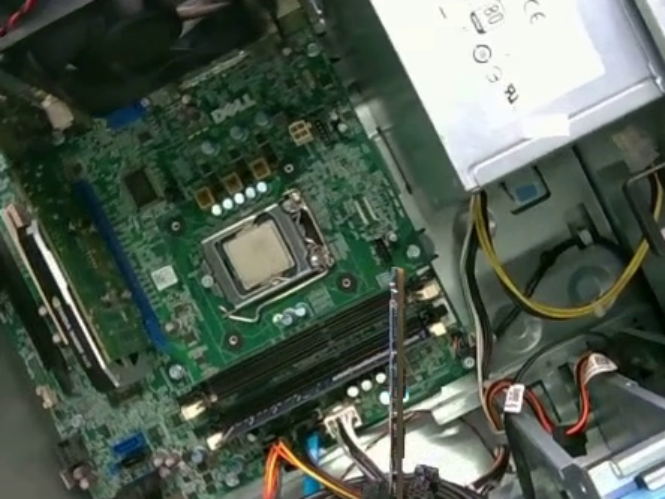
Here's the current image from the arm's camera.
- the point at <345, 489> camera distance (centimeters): 29.4
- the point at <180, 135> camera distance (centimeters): 35.5
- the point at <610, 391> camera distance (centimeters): 28.6
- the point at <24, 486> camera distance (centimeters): 31.0
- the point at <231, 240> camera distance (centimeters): 34.6
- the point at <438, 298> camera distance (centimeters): 34.4
